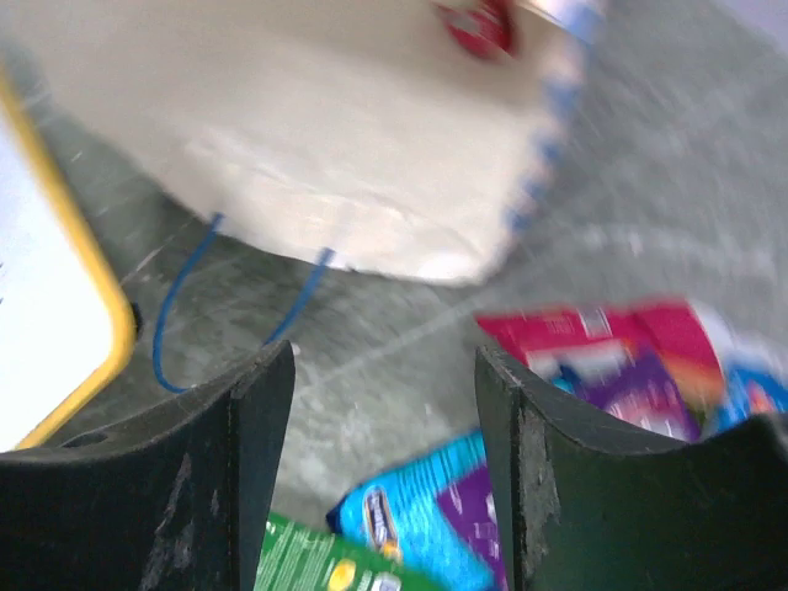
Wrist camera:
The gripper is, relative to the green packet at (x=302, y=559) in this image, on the right.
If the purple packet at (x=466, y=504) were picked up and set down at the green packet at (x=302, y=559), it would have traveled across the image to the left.
